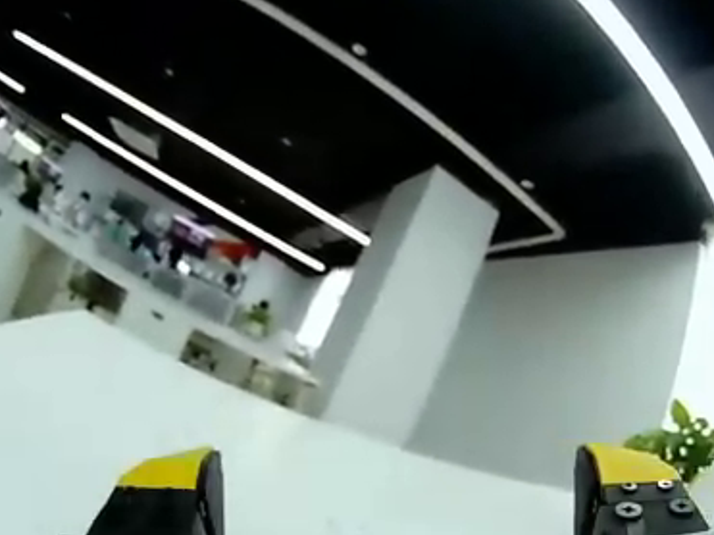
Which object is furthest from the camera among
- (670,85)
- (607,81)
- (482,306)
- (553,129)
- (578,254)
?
(482,306)

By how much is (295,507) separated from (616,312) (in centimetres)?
297.2

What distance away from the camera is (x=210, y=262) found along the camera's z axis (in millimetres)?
4910

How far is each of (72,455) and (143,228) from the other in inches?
205.75

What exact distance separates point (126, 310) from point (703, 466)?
251.5 centimetres

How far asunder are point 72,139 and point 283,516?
6.443 meters

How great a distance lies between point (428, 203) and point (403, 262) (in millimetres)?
527

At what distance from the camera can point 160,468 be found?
0.089 meters

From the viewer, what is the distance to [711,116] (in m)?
1.568

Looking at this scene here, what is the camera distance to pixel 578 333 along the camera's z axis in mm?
2827

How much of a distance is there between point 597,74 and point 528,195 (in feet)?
4.256

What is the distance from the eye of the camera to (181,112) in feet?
13.280

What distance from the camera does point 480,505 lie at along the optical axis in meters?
0.690

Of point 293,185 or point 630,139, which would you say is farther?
point 293,185

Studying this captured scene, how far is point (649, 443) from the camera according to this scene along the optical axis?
0.787 m

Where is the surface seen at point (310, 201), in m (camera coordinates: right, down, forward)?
(-0.549, -0.779, 4.756)

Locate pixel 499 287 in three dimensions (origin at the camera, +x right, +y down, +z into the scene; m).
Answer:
(1.453, 0.208, 3.996)

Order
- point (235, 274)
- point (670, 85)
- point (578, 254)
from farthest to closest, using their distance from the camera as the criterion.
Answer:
point (235, 274) → point (578, 254) → point (670, 85)

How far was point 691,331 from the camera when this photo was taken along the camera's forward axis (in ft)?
6.436

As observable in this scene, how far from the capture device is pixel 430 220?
312.2 cm

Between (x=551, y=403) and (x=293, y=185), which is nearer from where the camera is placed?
(x=551, y=403)

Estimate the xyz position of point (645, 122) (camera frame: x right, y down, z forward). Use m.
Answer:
(1.751, -0.905, 1.925)
